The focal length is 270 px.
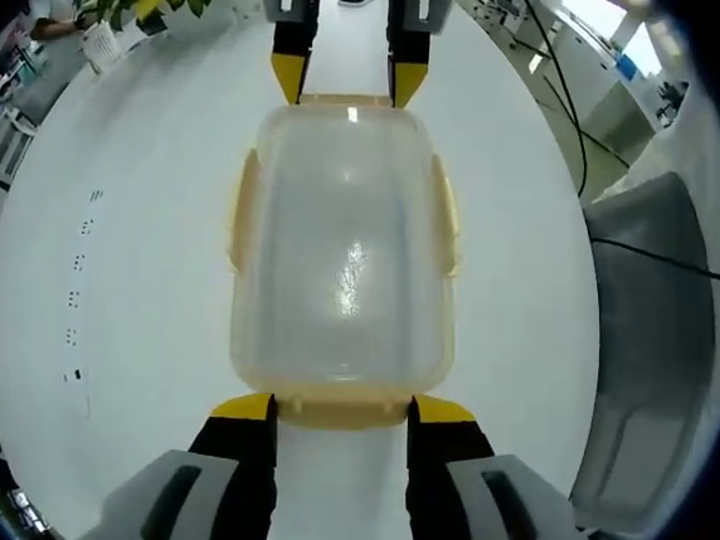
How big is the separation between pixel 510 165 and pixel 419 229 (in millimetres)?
153

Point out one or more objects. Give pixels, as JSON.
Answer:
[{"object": "black cable", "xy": [666, 259]}, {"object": "grey chair", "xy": [658, 327]}]

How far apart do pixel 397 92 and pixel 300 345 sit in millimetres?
178

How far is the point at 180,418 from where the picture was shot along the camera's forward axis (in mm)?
154

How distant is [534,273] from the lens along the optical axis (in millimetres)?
212

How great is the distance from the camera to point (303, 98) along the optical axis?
0.483 feet

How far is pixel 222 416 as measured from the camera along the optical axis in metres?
0.08

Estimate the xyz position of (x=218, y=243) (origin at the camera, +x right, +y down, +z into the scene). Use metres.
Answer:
(-0.113, -0.022, 0.192)

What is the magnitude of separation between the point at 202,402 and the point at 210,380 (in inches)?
0.83

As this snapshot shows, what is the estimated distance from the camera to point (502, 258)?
21.2cm

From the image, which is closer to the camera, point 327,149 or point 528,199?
point 327,149

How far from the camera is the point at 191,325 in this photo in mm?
174

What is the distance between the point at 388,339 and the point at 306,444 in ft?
0.33

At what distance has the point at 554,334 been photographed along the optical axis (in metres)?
0.20

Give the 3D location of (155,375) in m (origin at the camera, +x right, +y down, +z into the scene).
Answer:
(-0.169, 0.088, 0.160)

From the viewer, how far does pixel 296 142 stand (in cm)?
19.6

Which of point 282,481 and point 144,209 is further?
point 144,209

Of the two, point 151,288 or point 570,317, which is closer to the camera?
point 151,288
